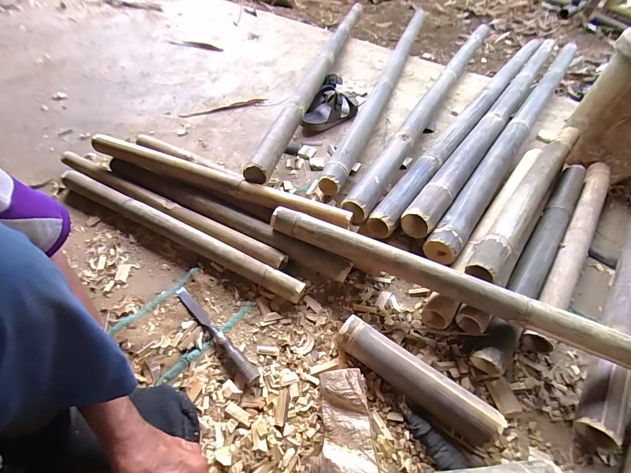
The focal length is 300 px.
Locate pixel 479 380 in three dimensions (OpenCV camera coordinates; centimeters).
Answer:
(28.5, 25.1, 52.8)

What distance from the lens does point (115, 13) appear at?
129.5 cm

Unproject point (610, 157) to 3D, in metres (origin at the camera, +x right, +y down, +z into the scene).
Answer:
(0.811, -0.218, 0.833)

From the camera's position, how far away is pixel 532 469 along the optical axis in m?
0.367

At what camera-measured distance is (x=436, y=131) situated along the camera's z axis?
0.989 metres

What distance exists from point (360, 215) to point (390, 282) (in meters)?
0.158

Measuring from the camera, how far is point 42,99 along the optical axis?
963mm

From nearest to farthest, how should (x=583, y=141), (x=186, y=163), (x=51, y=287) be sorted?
(x=51, y=287), (x=186, y=163), (x=583, y=141)

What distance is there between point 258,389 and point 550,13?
9.461 feet

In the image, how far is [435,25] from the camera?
1.984 metres

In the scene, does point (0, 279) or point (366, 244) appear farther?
point (366, 244)

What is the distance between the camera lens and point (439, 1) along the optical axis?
2152mm

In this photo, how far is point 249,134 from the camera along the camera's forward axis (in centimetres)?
91.1

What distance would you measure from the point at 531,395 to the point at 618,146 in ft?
2.414

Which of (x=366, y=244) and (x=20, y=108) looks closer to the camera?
(x=366, y=244)

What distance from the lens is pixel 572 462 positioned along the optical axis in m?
0.465

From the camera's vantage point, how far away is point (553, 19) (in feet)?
6.677

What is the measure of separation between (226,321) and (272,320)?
87mm

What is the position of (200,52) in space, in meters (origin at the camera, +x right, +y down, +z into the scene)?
(-0.436, -0.701, 1.154)

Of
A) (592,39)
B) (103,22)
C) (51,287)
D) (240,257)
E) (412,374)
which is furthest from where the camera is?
(592,39)

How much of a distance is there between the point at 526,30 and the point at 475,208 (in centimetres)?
208.6

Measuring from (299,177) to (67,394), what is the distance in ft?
2.107

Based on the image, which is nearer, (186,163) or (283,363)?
(283,363)
